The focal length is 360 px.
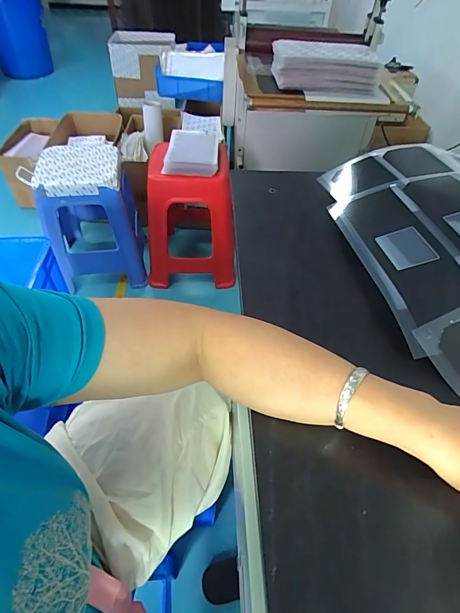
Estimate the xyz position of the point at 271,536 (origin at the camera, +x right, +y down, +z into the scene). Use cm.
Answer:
(3.2, 18.0, 28.5)

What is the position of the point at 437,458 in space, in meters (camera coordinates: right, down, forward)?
(0.168, 0.123, 0.295)

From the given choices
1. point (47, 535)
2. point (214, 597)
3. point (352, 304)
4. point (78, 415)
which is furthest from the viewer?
point (214, 597)

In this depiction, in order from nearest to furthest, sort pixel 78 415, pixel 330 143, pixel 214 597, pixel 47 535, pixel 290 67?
pixel 47 535 → pixel 78 415 → pixel 214 597 → pixel 290 67 → pixel 330 143

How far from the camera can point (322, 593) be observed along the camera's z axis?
262 mm

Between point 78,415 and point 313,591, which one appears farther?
point 78,415

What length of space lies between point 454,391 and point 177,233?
4.894 feet

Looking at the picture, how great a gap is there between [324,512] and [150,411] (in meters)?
0.25

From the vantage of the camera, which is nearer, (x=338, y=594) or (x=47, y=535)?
(x=338, y=594)

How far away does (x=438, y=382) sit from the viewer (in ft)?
1.24

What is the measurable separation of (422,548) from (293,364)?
0.17 meters

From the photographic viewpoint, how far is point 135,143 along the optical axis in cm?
164.4

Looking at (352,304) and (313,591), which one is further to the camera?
(352,304)

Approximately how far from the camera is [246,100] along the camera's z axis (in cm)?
110.6

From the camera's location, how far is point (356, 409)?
311 millimetres

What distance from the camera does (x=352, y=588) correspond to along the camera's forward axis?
26.4 centimetres

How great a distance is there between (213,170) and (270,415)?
1.00 m

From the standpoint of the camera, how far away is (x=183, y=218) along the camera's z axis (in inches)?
63.91

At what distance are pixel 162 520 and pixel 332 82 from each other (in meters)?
1.22

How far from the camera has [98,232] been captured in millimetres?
1666

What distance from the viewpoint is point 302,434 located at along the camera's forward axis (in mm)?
340

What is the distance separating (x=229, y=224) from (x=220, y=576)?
998mm

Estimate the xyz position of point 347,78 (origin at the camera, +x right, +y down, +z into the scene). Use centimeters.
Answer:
(35.7, -69.0, 110.3)
